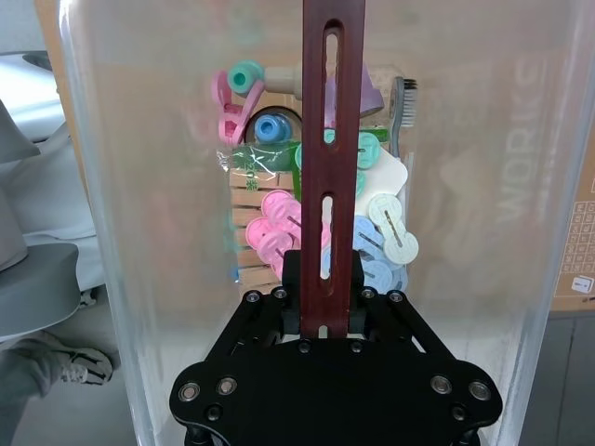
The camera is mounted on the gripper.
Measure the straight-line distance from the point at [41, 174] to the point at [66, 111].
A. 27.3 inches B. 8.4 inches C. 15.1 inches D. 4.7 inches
B. 8.4 inches
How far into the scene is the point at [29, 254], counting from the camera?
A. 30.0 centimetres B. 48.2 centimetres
B. 48.2 centimetres
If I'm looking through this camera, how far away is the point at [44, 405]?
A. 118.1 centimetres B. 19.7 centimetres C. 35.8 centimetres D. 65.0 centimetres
A. 118.1 centimetres
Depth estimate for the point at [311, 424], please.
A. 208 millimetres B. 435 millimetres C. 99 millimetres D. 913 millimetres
C. 99 millimetres
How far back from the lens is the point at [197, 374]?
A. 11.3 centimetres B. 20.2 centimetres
A. 11.3 centimetres
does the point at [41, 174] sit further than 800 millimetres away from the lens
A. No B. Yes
A. No
